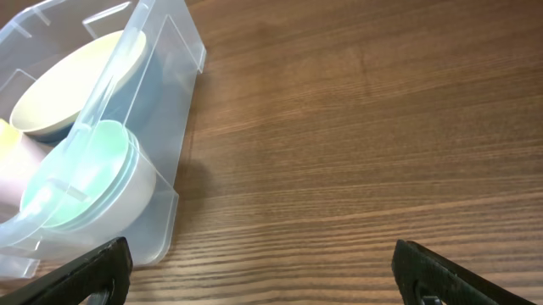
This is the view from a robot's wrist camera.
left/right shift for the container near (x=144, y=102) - 118 mm to the left.
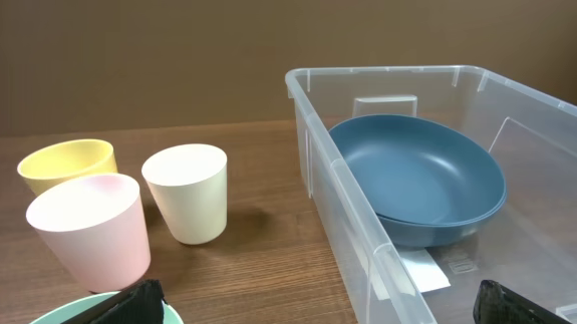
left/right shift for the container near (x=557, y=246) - 252 mm to the right.
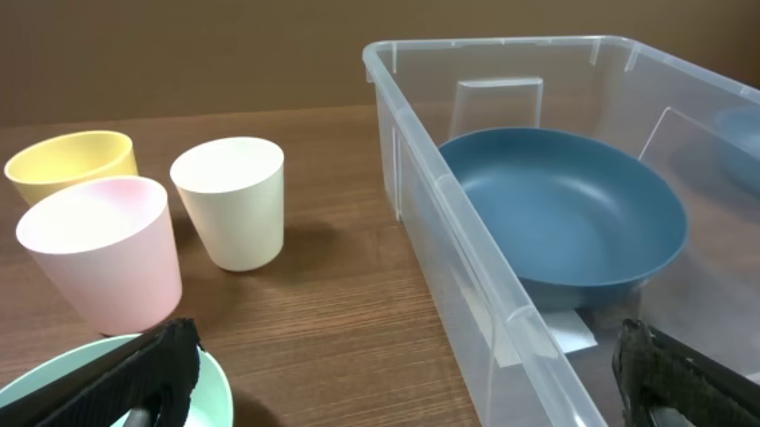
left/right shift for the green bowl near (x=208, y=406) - 104 mm to the left.
